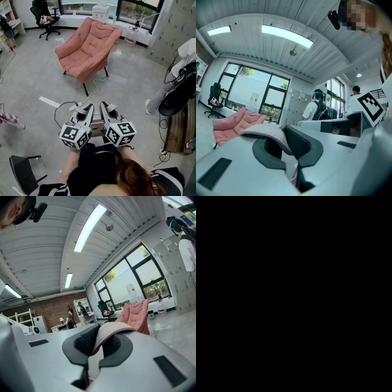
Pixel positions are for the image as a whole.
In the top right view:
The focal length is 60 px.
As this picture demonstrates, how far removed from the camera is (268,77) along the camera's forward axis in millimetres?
2586

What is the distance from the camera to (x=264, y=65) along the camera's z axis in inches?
87.46

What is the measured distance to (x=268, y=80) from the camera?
2.52 metres

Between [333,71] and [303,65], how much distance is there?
1.20 meters

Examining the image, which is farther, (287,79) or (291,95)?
(287,79)

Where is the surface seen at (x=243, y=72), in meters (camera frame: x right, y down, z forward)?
(-2.473, -1.255, 2.066)

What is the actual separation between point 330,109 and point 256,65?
457.2cm

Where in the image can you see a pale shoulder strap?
(268,131)

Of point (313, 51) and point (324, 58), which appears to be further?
point (324, 58)

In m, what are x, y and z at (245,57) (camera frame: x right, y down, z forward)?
(-2.157, -1.873, 1.781)

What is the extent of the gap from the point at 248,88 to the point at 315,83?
335.0 centimetres

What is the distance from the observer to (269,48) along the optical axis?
1.57 meters

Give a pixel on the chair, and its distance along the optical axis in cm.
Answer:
[236, 124], 71.5 cm

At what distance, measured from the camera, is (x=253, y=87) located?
2.25m

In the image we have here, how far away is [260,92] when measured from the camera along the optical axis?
237.1 centimetres

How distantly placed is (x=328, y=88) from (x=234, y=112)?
5834mm

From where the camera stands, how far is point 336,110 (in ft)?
14.41

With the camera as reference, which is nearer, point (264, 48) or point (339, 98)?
point (264, 48)

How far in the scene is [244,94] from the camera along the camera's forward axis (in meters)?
2.05
